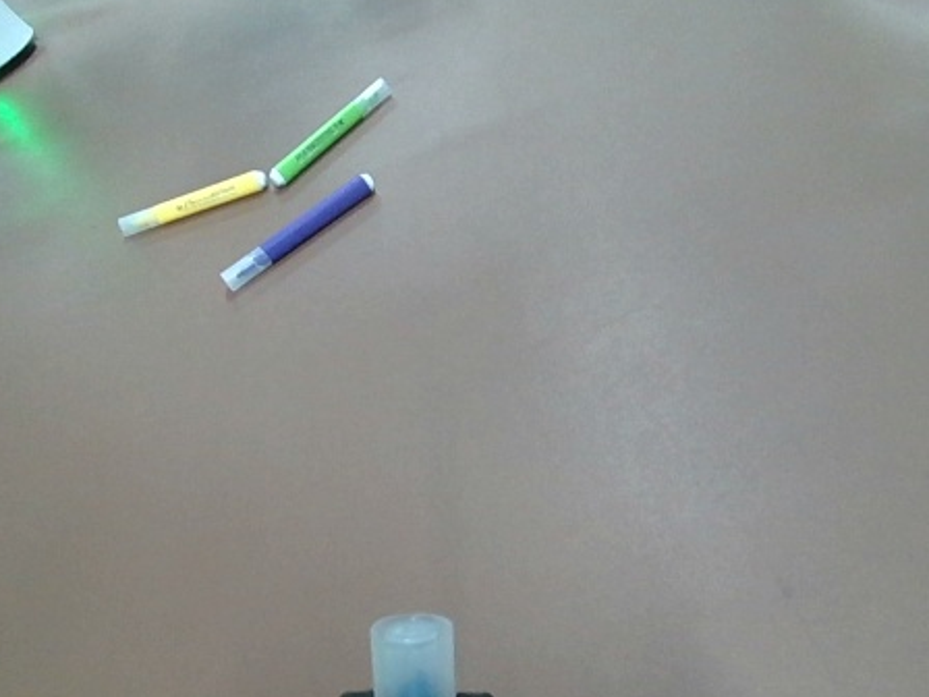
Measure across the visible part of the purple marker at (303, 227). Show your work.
Real span ≈ 13.0 cm
Endpoints: (227, 282), (373, 179)
Span in pixels = sqrt((373 - 227)^2 + (282 - 179)^2) = 179 px
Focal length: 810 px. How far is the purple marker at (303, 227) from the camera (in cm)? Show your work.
Distance = focal length * real span / span in pixels = 810 * 13.0 / 179 = 58.8 cm
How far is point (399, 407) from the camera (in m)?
0.458
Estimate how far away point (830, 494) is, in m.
0.350
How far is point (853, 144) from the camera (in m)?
0.479
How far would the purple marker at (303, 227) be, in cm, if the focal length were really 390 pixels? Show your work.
Distance = focal length * real span / span in pixels = 390 * 13.0 / 179 = 28.3 cm
